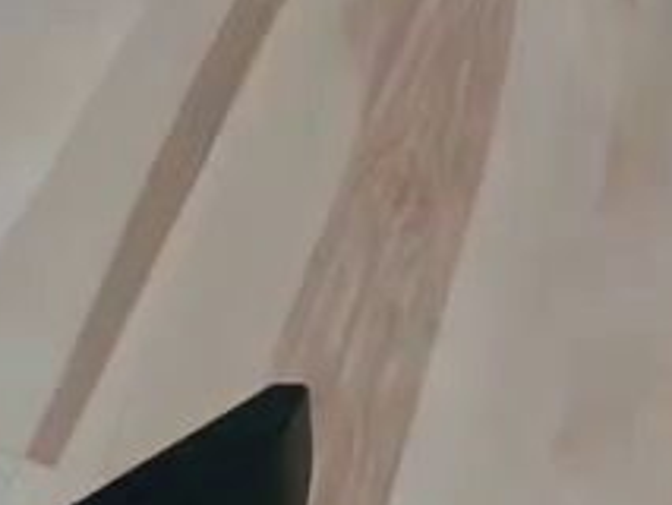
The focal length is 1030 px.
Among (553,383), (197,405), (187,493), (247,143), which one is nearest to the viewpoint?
(187,493)

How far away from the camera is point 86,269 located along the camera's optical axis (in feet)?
1.046

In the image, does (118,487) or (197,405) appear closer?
(118,487)

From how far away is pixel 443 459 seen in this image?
1.003 ft

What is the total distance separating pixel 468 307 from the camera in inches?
13.19

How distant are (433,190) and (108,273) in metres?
0.113

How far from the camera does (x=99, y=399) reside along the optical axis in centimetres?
29.9

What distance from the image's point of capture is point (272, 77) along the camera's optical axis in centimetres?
37.1

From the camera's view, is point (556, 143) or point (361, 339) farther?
point (556, 143)

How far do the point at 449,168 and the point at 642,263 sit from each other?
7.7 centimetres

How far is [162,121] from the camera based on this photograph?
0.353 metres

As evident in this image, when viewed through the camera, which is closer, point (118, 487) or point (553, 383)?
point (118, 487)

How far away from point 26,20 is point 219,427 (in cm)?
30.2

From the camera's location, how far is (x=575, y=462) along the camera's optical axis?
312mm

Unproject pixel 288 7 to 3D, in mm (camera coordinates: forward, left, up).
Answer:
(390, 17, 92)

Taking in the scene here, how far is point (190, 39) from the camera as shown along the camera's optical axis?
0.373 metres

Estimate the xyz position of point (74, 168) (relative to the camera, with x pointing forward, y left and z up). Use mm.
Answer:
(337, 82, 27)

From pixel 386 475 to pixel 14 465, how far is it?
102 millimetres

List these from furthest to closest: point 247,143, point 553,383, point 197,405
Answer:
point 247,143, point 553,383, point 197,405

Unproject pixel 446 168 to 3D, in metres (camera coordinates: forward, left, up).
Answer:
(0.364, -0.040, 0.030)

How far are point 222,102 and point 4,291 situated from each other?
0.099 meters

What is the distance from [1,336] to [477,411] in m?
0.142

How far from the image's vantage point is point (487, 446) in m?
0.310
